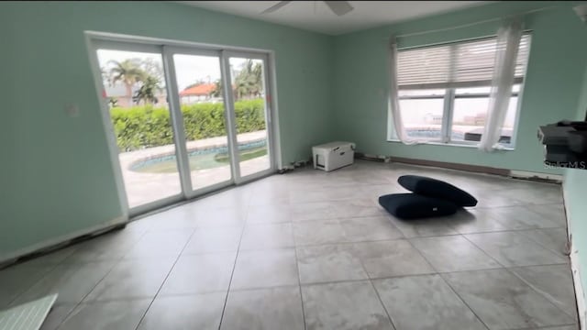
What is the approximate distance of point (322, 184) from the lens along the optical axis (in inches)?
154

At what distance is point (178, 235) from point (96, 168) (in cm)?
98

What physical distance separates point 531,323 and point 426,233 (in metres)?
1.02

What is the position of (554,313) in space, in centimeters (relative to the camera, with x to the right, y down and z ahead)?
(150, 86, 150)

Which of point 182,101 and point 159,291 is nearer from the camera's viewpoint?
point 159,291

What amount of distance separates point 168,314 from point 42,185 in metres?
1.62

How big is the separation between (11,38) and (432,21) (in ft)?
7.53

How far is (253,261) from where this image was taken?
83.5 inches

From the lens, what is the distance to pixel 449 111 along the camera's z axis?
157 inches

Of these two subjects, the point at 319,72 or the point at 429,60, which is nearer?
the point at 429,60

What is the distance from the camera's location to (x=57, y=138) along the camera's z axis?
216cm

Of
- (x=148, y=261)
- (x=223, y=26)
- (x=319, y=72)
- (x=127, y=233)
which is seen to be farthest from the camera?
(x=319, y=72)

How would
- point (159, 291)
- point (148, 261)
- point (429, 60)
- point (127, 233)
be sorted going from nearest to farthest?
point (159, 291) < point (148, 261) < point (127, 233) < point (429, 60)

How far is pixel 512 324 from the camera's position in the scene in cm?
144

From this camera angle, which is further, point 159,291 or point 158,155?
point 158,155

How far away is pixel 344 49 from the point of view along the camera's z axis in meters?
4.68

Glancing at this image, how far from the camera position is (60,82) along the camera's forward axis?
1911mm

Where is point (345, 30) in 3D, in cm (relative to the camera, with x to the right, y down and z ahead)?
(29, -74, 145)

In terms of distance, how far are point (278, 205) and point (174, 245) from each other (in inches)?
48.5

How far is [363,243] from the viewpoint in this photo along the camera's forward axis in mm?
2320

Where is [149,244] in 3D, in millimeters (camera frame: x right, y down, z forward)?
(-1347, 740, 2443)

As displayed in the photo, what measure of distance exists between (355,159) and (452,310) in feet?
12.4

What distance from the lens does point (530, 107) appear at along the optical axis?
323cm
